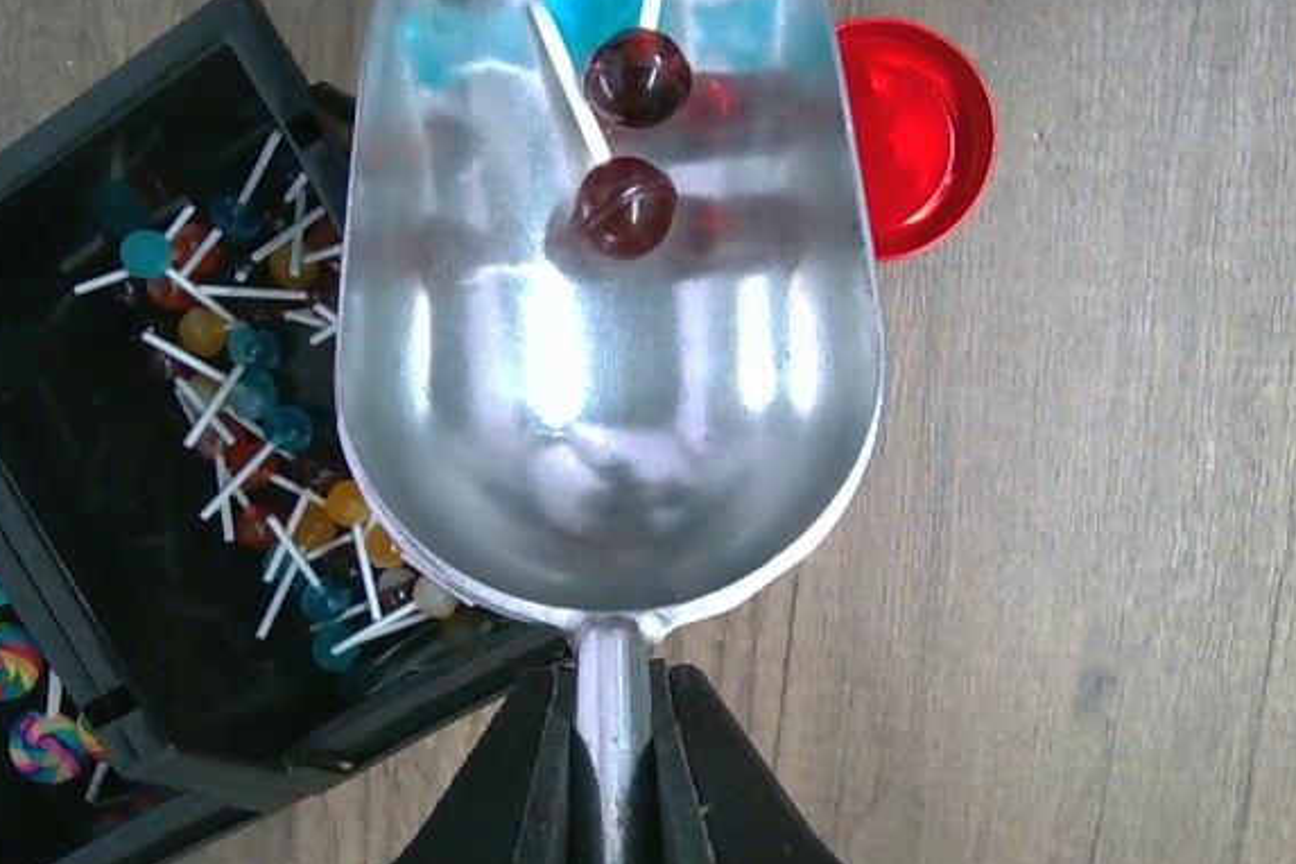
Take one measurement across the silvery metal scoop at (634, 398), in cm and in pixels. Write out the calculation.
Real span ≈ 5.8 cm
Opposite edges: (340, 398), (878, 398)
Span in the image = 878 − 340 = 538 px
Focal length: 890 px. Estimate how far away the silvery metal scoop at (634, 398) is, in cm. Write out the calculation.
Distance from the camera = focal length × real span ÷ span in the image = 890 × 5.8 ÷ 538 = 9.6 cm
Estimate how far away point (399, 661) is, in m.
0.260
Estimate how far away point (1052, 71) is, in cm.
24.4
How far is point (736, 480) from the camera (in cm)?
9.7
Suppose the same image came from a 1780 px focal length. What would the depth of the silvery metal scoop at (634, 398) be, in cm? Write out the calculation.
Distance from the camera = focal length × real span ÷ span in the image = 1780 × 5.8 ÷ 538 = 19.2 cm
